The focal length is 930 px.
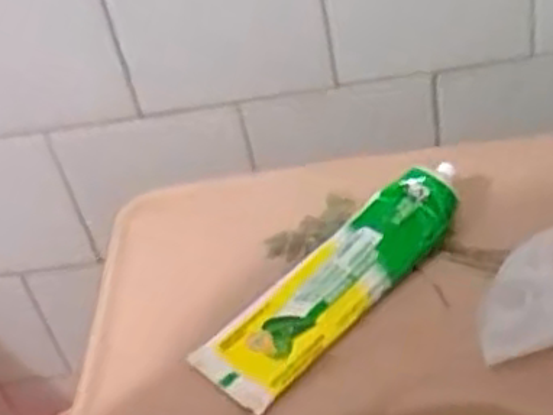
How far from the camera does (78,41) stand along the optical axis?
67.6 cm

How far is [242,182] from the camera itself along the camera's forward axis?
25.11 inches

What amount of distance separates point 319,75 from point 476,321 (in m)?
0.264

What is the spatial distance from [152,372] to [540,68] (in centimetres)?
37.5

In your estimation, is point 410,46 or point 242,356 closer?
point 242,356

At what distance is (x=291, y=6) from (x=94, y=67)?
0.496 feet

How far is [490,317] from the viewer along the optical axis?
50.8 cm

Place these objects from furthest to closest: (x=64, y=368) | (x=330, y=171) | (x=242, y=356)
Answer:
(x=64, y=368)
(x=330, y=171)
(x=242, y=356)

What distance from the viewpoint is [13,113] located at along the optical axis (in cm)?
71.2

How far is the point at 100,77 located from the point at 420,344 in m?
0.327

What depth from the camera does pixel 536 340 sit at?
499 millimetres

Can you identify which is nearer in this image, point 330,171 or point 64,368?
point 330,171

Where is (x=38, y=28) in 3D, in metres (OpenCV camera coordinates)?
(-0.166, -0.126, 0.665)

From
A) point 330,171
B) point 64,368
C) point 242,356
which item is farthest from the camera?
point 64,368

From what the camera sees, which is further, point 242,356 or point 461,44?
point 461,44

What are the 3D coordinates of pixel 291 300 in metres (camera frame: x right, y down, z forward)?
(0.009, 0.052, 0.533)

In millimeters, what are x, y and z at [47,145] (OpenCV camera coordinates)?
(-176, -49, 733)

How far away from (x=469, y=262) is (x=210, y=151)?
25.5 cm

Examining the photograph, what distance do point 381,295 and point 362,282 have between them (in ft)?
0.048

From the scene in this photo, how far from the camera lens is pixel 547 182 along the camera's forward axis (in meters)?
0.593

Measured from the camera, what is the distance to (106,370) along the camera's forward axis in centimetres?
54.6

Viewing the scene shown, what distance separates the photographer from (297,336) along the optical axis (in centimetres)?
51.8

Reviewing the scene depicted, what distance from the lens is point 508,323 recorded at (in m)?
0.505
